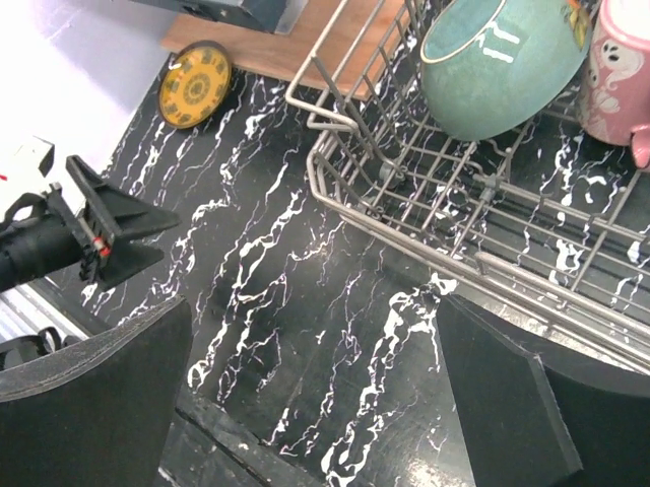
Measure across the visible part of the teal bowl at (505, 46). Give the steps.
Actual size ~ 12.8 cm
Edges: (421, 70), (577, 70)
Apparent size = 577 - 421 = 156 px
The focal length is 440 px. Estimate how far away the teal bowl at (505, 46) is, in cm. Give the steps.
Depth = focal length * actual size / apparent size = 440 * 12.8 / 156 = 36.1 cm
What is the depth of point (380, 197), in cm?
48.2
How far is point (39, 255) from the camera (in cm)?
39.9
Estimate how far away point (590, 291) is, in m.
0.41
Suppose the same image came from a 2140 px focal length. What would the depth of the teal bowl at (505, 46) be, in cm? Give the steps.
Depth = focal length * actual size / apparent size = 2140 * 12.8 / 156 = 175.6 cm
